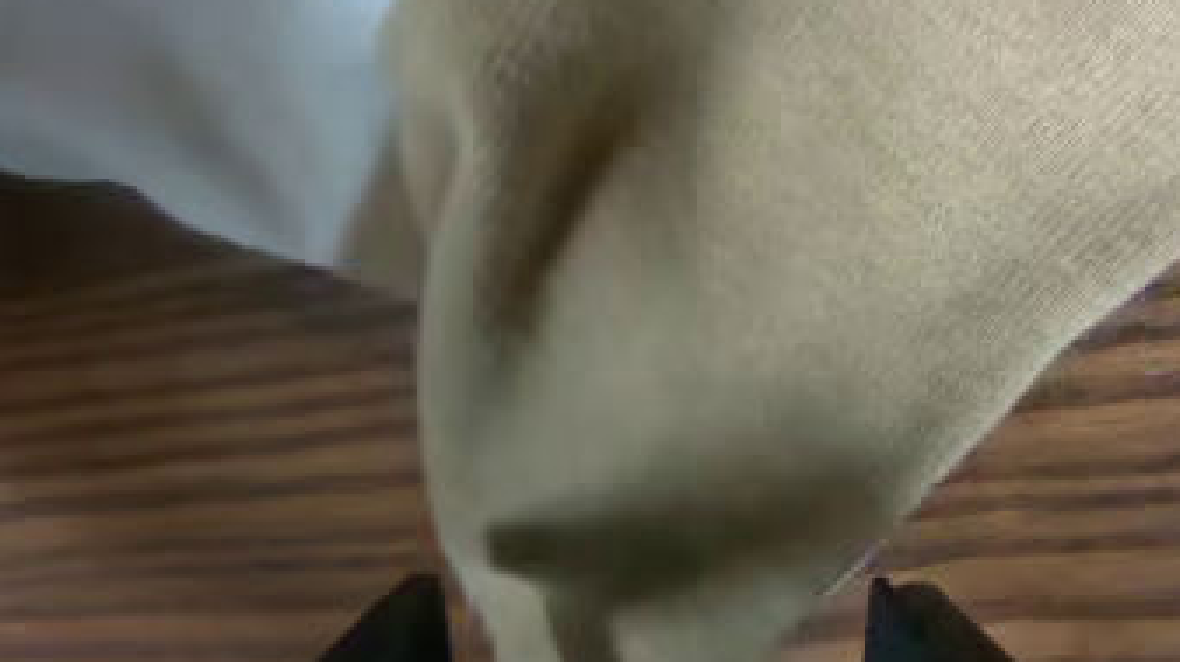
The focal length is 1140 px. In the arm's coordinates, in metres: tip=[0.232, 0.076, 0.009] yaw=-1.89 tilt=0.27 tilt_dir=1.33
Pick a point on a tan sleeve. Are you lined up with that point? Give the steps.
Tan sleeve: pixel (982, 187)
Spot straight below the gripper: (713, 551)
Offset right in the picture ≈ 0.020 m
Offset up in the picture ≈ 0.036 m
Picture right, in the arm's axes = (cos(yaw), sin(yaw)) = (cos(-1.89), sin(-1.89)) = (-0.314, -0.949)
Picture up, in the arm's axes = (-sin(yaw), cos(yaw)) = (0.949, -0.314)
Move = offset right * picture right + offset up * picture up = 0.020 * (-0.314, -0.949) + 0.036 * (0.949, -0.314) = (0.028, -0.030) m
New position = tip + move = (0.232, 0.076) + (0.028, -0.030) = (0.260, 0.046) m
Length of the move = sqrt(0.028^2 + (-0.030)^2) = 0.041 m
Lined up (within 0.02 m)? 0.041 >= 0.02, so no
